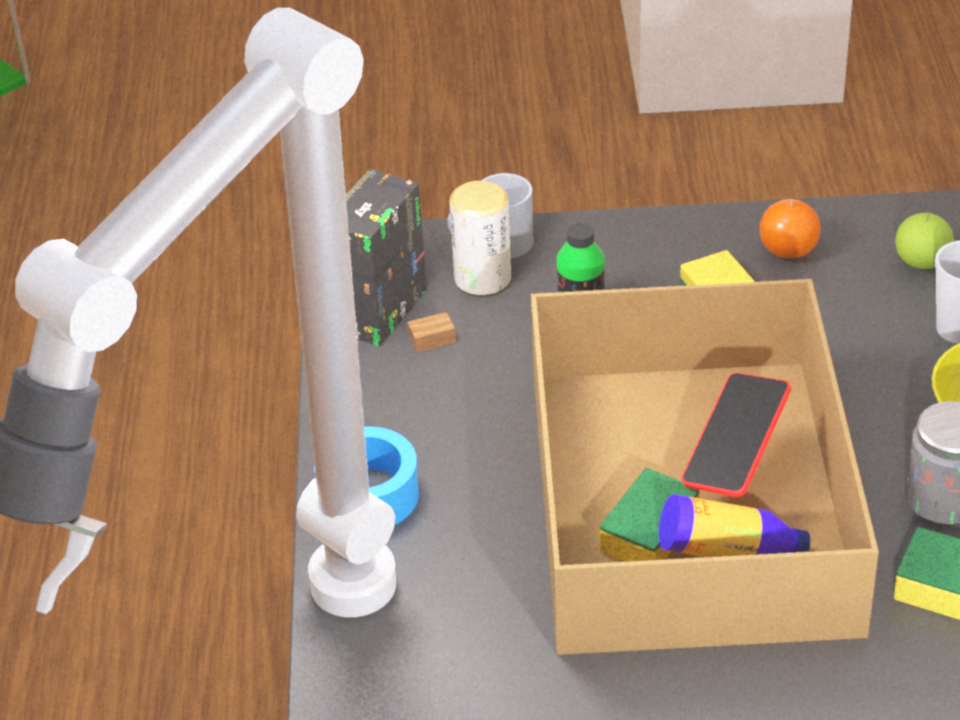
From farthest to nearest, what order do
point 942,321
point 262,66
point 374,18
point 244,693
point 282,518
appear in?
point 374,18, point 282,518, point 244,693, point 942,321, point 262,66

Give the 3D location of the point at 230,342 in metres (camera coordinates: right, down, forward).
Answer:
(-0.400, -0.028, 3.372)

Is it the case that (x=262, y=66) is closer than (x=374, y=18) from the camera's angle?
Yes

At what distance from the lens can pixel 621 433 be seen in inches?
88.51

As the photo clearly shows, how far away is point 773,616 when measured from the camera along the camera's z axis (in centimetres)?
200.0

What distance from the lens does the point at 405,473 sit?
2.151 meters

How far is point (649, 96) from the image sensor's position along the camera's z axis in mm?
3773

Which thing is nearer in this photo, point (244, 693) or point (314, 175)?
point (314, 175)

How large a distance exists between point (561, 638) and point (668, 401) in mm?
373

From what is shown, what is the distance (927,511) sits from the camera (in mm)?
2125

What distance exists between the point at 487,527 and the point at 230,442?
43.78 inches

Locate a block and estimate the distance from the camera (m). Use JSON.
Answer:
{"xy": [431, 332], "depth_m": 2.354}

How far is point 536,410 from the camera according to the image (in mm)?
2285

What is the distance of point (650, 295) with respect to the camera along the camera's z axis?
224.7 cm

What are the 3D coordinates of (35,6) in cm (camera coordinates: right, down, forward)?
(-87.9, -69.9, 416.0)

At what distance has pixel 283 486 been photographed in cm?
312.2

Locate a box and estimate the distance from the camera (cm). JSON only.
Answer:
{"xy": [385, 252], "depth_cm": 231.6}

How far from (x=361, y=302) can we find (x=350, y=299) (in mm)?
495

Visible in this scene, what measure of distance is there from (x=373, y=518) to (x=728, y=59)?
1.930m
